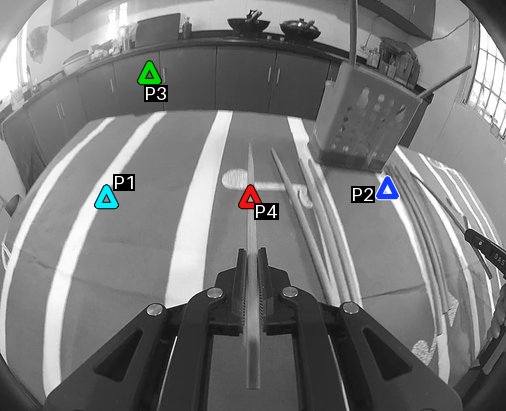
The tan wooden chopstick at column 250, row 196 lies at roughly 17.4 cm from the camera.
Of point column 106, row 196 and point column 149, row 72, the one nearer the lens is point column 106, row 196.
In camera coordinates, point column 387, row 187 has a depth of 25.0 cm.
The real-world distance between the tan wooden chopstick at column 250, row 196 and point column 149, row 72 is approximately 137.9 cm.
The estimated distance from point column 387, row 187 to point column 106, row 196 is 38.6 cm.
